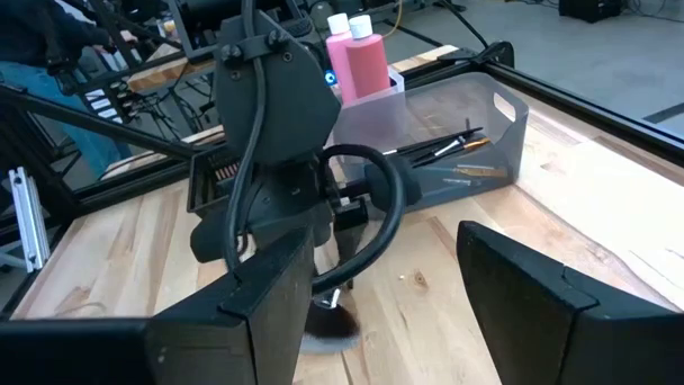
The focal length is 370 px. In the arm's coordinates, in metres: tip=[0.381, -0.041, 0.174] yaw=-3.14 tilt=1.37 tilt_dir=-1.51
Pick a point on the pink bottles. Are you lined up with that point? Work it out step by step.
Pink bottles: at (358, 57)
Where the gripper would land if it went straight down: below the image
Error right in the image ≈ -0.025 m
Error up in the image ≈ 0.406 m
Image right, in the arm's axes = (cos(yaw), sin(yaw)) = (cos(-3.14), sin(-3.14)) = (-1.000, -0.002)
Image up, in the arm's axes = (-sin(yaw), cos(yaw)) = (0.002, -1.000)
Move = error right × image right + error up × image up = -0.025 × (-1.000, -0.002) + 0.406 × (0.002, -1.000) = (0.026, -0.406) m
Goal = tip + move = (0.381, -0.041) + (0.026, -0.406) = (0.407, -0.447) m
Distance to move = √(0.026² + (-0.406)²) = 0.407 m
Lined up (within 0.02 m)? 0.407 ≥ 0.02, so no
